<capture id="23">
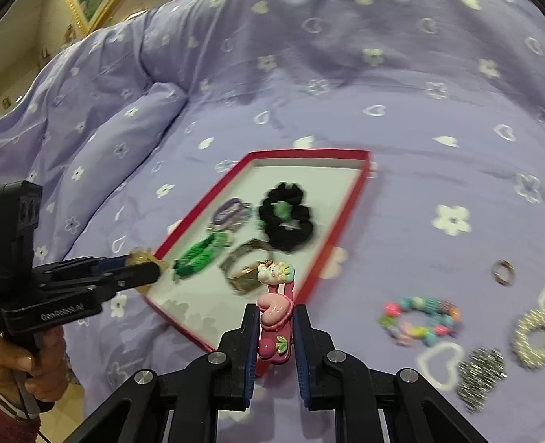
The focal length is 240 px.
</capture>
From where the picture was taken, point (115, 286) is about 15.2 cm away.
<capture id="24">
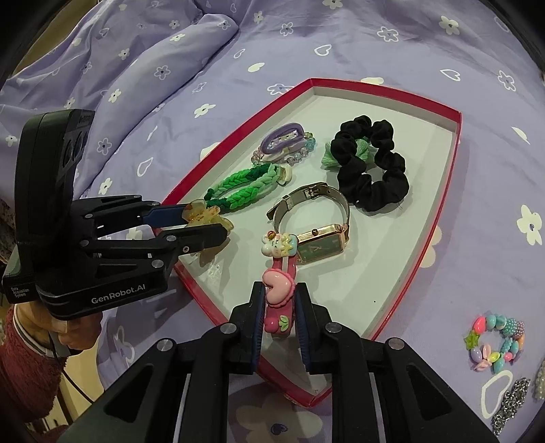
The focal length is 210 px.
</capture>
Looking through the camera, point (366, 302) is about 11.4 cm away.
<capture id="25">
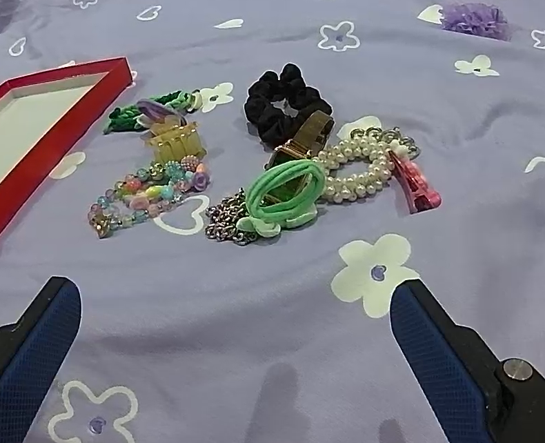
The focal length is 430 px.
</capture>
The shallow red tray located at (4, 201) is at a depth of 27.6 cm.
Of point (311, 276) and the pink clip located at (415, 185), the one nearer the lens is point (311, 276).
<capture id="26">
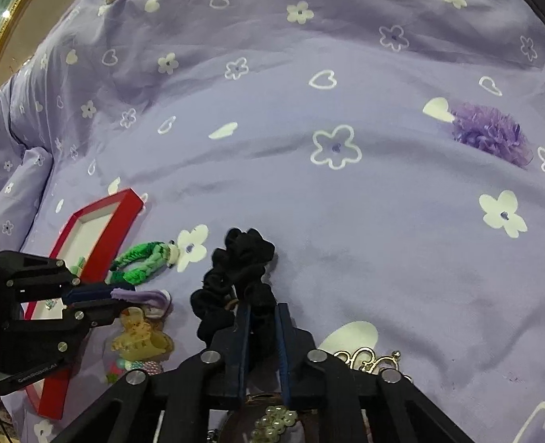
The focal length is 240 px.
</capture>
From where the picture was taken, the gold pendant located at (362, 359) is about 10.1 cm away.
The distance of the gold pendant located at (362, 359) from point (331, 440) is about 7.1 cm.
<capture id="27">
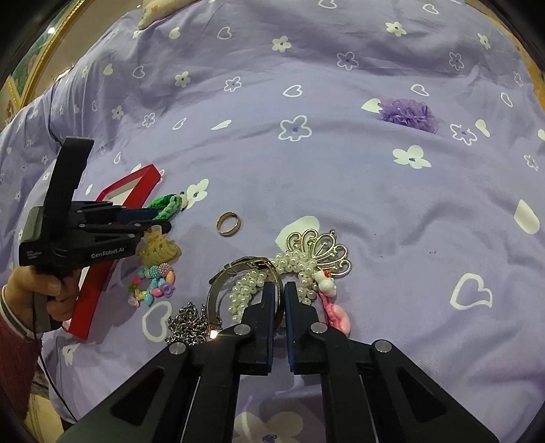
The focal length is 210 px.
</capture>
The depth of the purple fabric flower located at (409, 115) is 18.1 cm.
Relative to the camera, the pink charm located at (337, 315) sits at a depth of 10.6 cm.
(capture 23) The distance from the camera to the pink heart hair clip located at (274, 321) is 10.7 cm.
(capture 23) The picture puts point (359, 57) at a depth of 38.5 cm.
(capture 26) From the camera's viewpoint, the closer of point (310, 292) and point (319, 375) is point (319, 375).
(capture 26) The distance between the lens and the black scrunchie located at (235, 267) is 14.0 cm.
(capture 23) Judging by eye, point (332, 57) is 41.0 cm from the camera.
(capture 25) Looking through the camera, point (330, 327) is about 18.0 cm away.
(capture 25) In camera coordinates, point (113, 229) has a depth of 26.1 cm.
